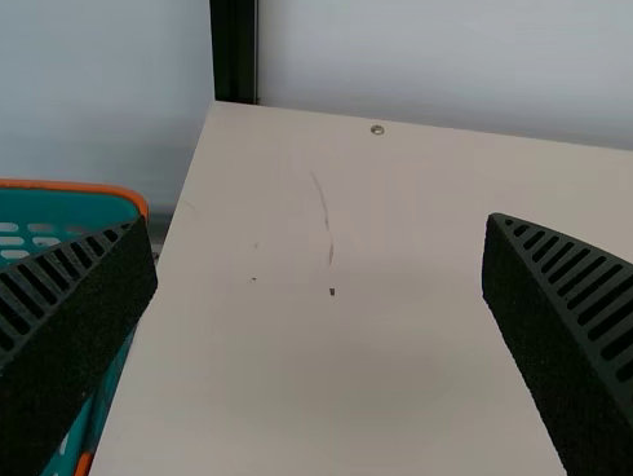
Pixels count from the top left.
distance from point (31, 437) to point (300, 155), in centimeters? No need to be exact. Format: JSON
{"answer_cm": 40}

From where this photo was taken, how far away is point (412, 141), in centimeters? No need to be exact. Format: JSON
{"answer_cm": 50}

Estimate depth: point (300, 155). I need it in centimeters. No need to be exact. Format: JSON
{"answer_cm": 47}

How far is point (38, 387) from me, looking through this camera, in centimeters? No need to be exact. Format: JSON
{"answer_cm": 9}

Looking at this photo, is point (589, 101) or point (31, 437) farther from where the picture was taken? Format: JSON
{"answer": "point (589, 101)"}

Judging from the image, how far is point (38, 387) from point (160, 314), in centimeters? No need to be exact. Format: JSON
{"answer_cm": 27}

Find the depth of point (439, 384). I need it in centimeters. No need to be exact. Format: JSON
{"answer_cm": 33}

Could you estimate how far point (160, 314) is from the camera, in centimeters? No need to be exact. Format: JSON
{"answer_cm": 35}

